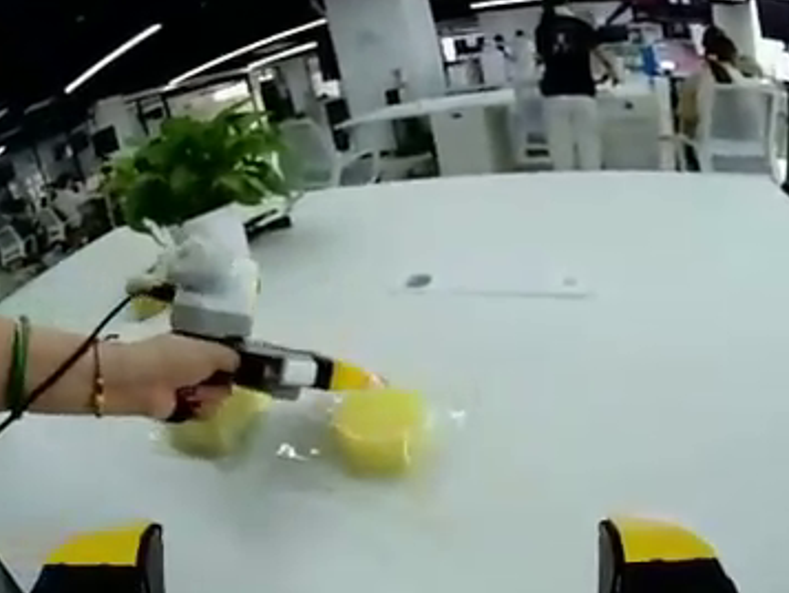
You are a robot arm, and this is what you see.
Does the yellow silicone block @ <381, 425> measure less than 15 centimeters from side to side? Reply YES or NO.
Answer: YES
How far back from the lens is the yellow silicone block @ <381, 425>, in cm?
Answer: 36
